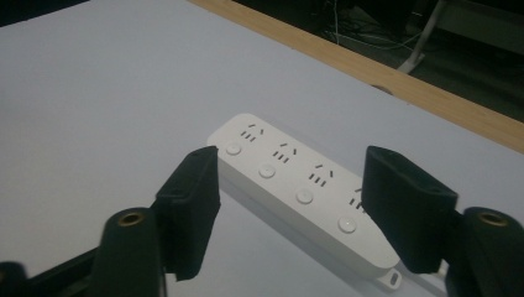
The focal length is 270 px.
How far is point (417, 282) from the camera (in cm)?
22.1
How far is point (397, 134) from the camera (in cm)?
32.6
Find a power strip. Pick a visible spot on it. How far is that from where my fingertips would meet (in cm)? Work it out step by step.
Where the fingertips would meet: pixel (282, 164), depth ≈ 11.2 cm
Power strip: pixel (293, 181), depth ≈ 24.3 cm
Ahead = object depth - fingertip depth = 24.3 - 11.2 = 13.1 cm
Right of the fingertips ≈ 2.0 cm
Down from the fingertips ≈ 2.3 cm
Total distance = √(ahead² + right² + down²) = √(13.1² + 2.0² + 2.3²) = 13.4 cm
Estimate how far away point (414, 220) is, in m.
0.075
